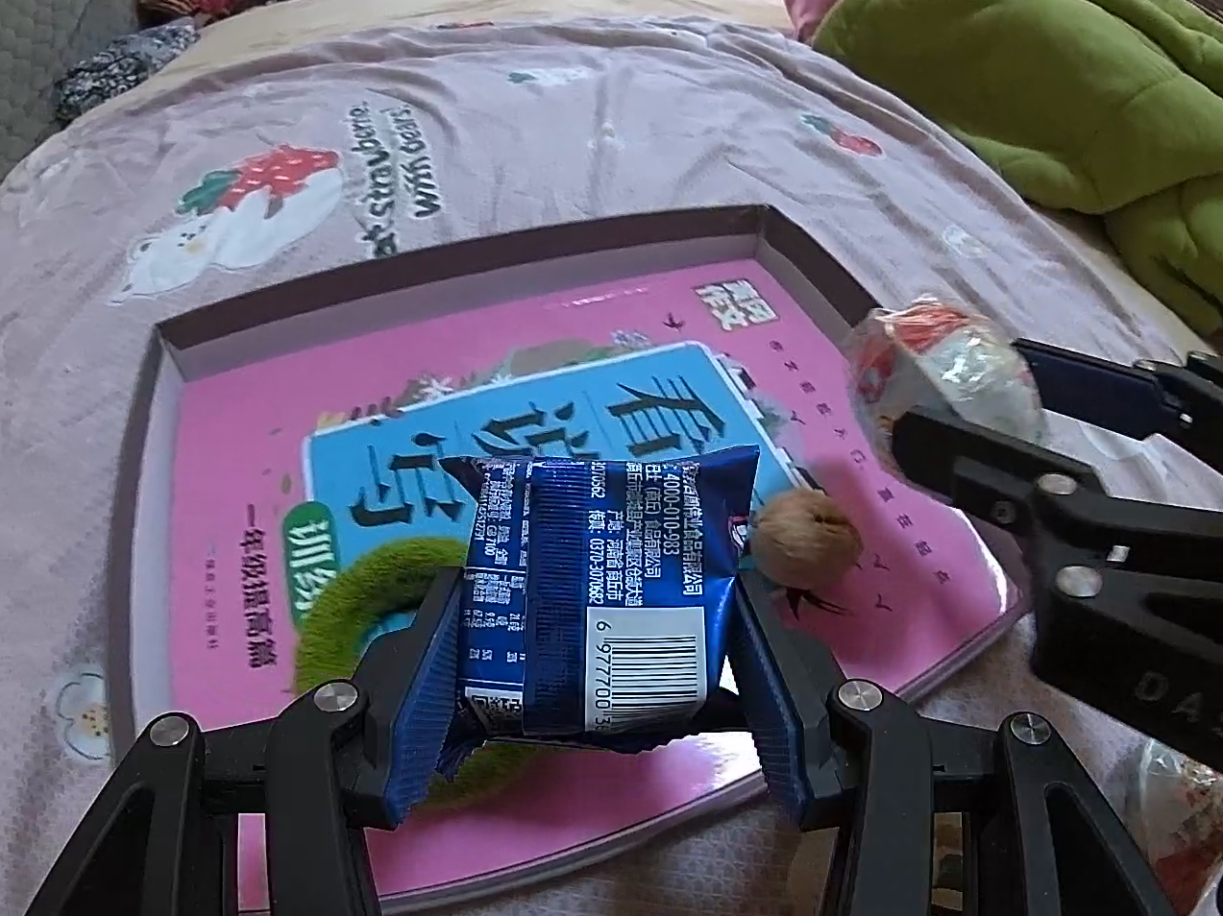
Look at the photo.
Input: How much jaw opening does the blue snack packet at (600, 573) require? Roughly is fine. Reply in plain English.
Output: The true width of the blue snack packet at (600, 573) is 5 cm.
Input: Please give distance of the green blanket at (1059, 87) from the blue snack packet at (600, 573). Roughly is fine. Reply in plain English.
Output: The actual distance between the green blanket at (1059, 87) and the blue snack packet at (600, 573) is close to 64 cm.
Input: Tell me which of the blue snack packet at (600, 573) and the green blanket is more distant from the lens. Reply in plain English.
Output: Comparing how far the blue snack packet at (600, 573) and the green blanket are from the camera, the farther is the green blanket.
Input: Find the distance between the small brown nut and the camera. Roughly is fine. Reply in plain English.
Output: The camera depth at the small brown nut is 17 cm.
